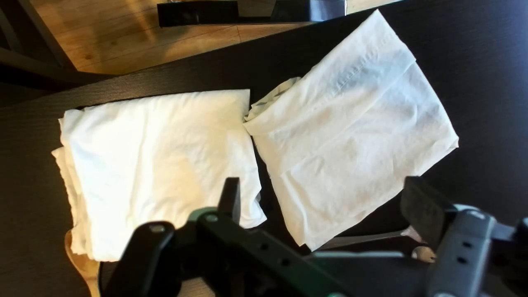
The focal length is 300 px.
The range from the camera to the white cloth at x=349, y=127 is 411 millimetres.
Width-wise, the white cloth at x=349, y=127 comes in at 259 millimetres.
